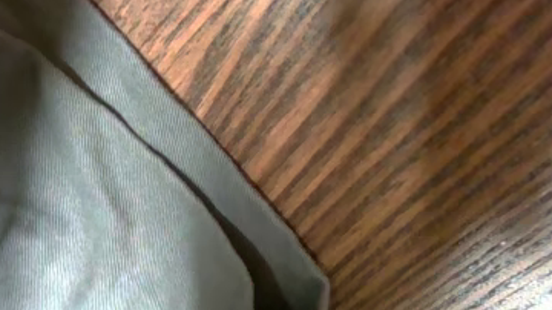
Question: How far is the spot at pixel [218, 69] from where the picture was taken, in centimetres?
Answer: About 8.4 cm

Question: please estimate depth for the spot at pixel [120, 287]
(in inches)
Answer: About 3.8 in

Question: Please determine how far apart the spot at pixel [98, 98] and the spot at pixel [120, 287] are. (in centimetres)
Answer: About 3.7 cm

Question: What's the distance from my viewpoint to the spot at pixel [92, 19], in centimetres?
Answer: About 8.3 cm

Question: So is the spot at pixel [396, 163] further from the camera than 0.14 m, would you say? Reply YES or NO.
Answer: NO

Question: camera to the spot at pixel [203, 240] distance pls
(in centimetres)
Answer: About 9.0 cm

